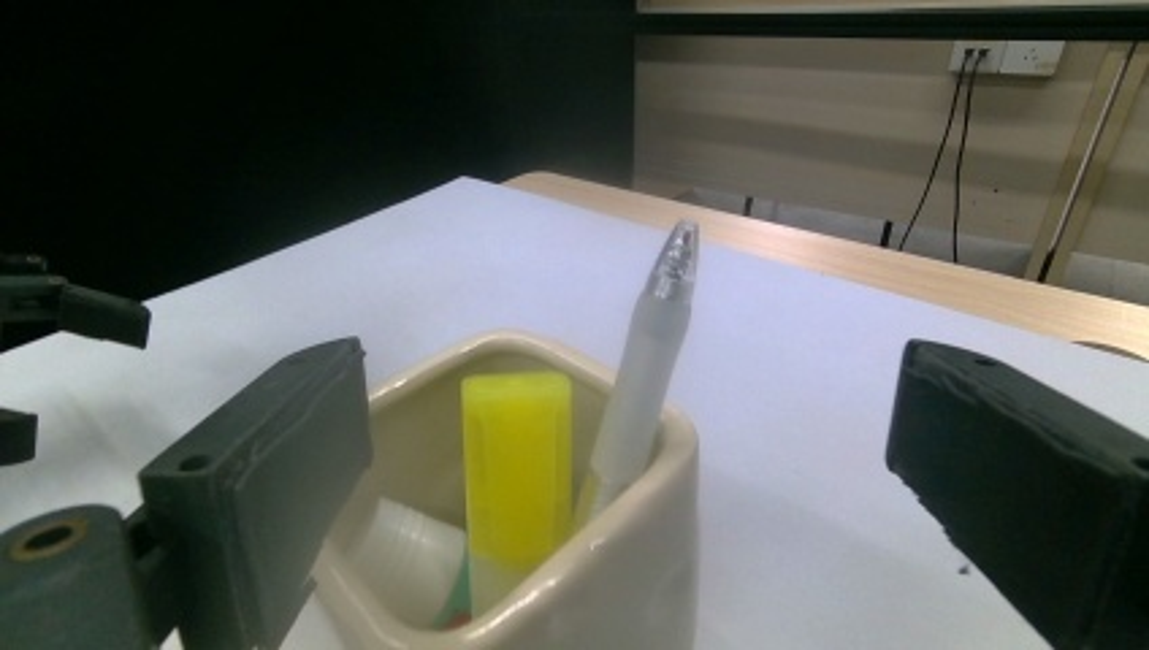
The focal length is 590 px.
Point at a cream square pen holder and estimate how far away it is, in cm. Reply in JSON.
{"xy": [608, 597], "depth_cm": 11.3}
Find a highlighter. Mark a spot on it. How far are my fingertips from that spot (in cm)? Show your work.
Where the fingertips would meet: pixel (620, 358), depth ≈ 11.2 cm
Highlighter: pixel (516, 404), depth ≈ 12.5 cm
Ahead = object depth − fingertip depth = 12.5 − 11.2 = 1.3 cm
Right of the fingertips ≈ -2.1 cm
Down from the fingertips ≈ 1.1 cm
Straight-line distance = √(ahead² + right² + down²) = √(1.3² + (-2.1)² + 1.1²) = 2.7 cm
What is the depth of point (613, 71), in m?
1.238
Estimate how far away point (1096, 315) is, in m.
0.359
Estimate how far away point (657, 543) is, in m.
0.120
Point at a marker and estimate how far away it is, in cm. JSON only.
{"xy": [619, 456], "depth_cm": 12.8}
